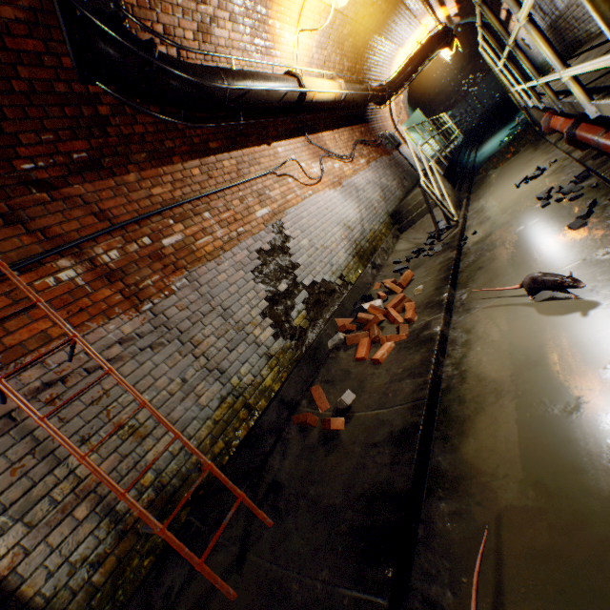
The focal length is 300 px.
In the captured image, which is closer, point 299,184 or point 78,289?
point 78,289

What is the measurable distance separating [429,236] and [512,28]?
36.2 feet

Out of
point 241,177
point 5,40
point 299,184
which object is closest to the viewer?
point 5,40

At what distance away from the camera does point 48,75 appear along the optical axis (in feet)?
8.65

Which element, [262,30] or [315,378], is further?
[262,30]

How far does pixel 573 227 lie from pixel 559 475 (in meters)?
2.53

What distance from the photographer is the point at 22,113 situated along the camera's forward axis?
8.25 ft

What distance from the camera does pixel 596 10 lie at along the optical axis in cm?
106

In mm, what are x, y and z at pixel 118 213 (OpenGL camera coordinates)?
(-1863, 919, -3049)

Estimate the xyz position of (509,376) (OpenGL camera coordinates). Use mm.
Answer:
(1385, -488, -2066)

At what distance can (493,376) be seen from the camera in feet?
7.16

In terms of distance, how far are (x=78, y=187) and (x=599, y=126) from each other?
16.4ft

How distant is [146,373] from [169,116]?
3074 mm

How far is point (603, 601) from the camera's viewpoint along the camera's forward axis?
1013mm

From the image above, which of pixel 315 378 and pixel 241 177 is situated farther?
pixel 241 177

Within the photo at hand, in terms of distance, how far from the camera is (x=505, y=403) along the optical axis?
1.92 meters

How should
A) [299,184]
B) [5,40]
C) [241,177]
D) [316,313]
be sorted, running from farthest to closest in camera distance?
[299,184]
[241,177]
[316,313]
[5,40]

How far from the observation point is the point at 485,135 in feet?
54.2

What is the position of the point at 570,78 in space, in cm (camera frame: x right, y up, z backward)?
(174, 148, -199)

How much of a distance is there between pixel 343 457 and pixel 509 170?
23.6 ft

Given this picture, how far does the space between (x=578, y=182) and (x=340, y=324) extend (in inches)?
129

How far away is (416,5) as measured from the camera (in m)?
8.85

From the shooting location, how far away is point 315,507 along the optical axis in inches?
84.3
